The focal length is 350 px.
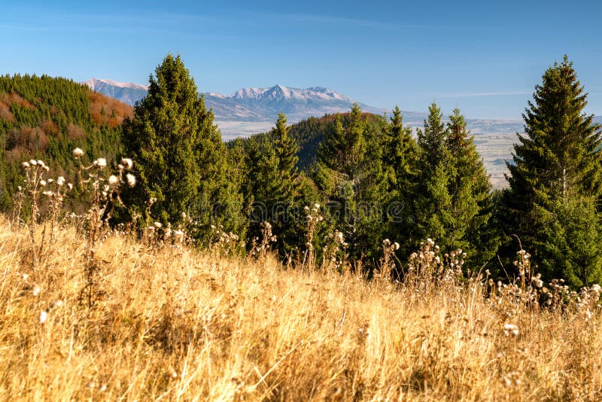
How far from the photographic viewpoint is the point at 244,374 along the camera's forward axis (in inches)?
94.1

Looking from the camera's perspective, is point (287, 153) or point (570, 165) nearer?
point (570, 165)

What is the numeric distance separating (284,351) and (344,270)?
430cm

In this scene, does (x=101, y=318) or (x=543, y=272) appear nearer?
(x=101, y=318)

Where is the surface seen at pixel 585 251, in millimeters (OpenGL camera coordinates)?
(18901, -3371, -23344)

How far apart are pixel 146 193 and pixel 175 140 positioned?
340 centimetres

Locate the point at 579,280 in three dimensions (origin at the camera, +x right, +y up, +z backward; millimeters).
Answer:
(17040, -4852, -21500)

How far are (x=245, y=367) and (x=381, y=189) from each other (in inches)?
1097

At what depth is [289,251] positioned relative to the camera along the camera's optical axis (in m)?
31.1

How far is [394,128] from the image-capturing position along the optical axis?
32.9 metres

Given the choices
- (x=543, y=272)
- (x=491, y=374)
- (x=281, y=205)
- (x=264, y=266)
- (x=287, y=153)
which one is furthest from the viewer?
(x=287, y=153)

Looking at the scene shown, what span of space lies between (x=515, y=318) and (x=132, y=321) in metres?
3.92

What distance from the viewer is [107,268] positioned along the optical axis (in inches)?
165

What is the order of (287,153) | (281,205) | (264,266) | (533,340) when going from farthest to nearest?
(287,153)
(281,205)
(264,266)
(533,340)

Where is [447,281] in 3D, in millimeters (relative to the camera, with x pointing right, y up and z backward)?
(2188, -1198, -5258)

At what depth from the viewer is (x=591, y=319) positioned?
3980 mm

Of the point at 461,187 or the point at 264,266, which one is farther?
the point at 461,187

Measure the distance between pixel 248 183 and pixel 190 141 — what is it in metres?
21.7

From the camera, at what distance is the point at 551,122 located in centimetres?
2816

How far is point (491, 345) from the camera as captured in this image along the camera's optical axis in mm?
2992

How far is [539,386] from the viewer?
9.32ft

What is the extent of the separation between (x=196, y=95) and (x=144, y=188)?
21.8 feet

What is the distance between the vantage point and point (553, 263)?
77.1 ft
